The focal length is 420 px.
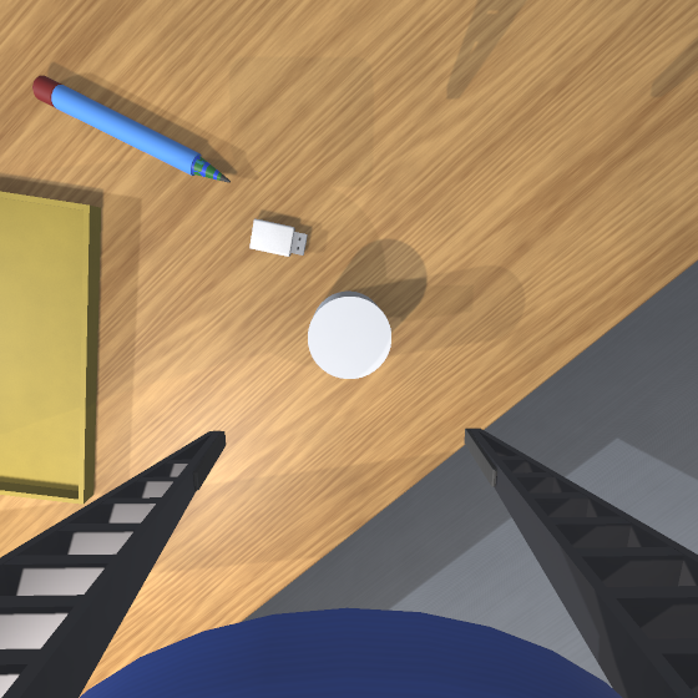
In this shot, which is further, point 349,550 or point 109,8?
point 349,550

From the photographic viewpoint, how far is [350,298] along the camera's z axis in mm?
249

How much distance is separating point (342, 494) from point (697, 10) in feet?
1.31

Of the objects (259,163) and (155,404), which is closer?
(259,163)

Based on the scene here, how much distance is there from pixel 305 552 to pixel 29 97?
36.9 cm

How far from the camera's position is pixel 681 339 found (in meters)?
0.54

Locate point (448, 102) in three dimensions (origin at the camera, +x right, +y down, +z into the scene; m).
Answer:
(0.064, -0.158, 0.267)

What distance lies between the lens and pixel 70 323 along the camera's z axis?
0.946 feet

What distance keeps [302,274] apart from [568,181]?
190mm

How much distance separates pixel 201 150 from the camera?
27.0cm

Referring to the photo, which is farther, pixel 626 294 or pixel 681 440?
pixel 681 440

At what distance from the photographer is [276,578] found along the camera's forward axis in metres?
0.34

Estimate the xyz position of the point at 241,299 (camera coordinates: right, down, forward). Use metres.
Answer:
(-0.075, -0.034, 0.291)

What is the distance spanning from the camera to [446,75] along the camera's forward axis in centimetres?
26.4

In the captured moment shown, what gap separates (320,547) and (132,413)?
0.18 meters

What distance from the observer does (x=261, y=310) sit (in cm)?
29.3

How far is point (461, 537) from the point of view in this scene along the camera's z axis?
0.54 metres
